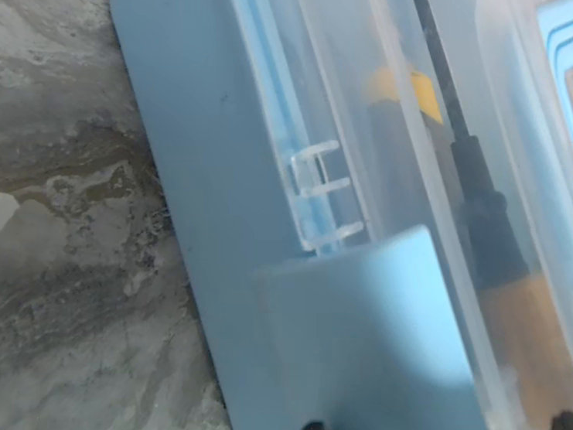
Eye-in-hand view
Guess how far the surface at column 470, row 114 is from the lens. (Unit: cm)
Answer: about 10.9 centimetres
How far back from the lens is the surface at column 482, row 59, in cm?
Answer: about 10.5 centimetres
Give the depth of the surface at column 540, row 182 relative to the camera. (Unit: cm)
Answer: about 10.4 centimetres
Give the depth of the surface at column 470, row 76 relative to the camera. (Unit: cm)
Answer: about 10.7 centimetres
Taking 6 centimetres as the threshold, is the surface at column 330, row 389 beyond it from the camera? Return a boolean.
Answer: true
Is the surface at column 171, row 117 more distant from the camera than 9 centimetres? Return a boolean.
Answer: true
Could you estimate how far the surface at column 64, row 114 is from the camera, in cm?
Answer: about 17.6 centimetres
